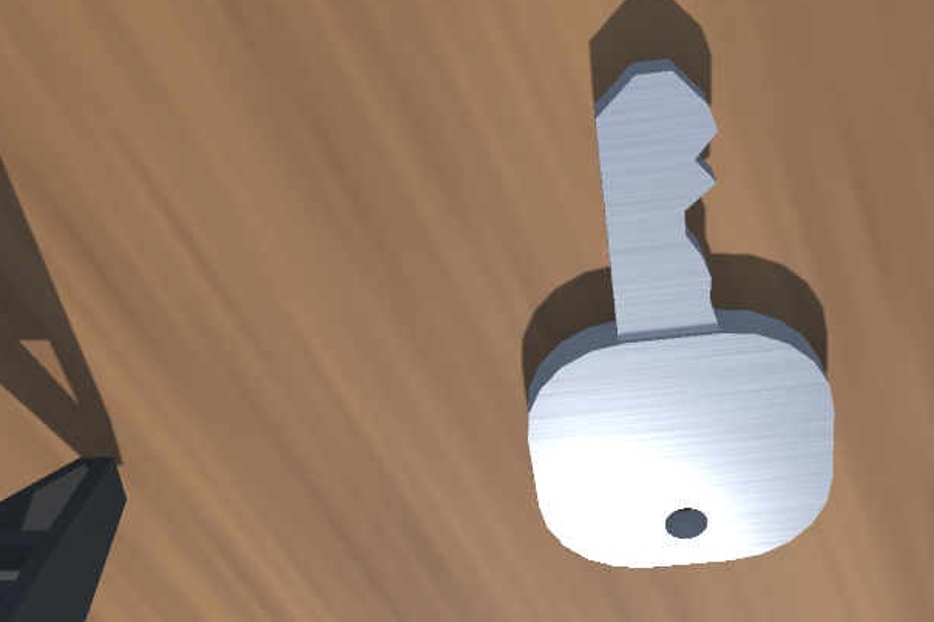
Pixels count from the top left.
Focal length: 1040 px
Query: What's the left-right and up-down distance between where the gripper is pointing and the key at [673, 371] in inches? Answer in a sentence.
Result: Aiming the tool tip at the key at [673, 371] without moving forward requires 0.1 inches to the right and 0.5 inches up.
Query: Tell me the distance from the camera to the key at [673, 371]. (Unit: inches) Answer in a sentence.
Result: As far as I can tell, the key at [673, 371] is 3.4 inches from the camera.
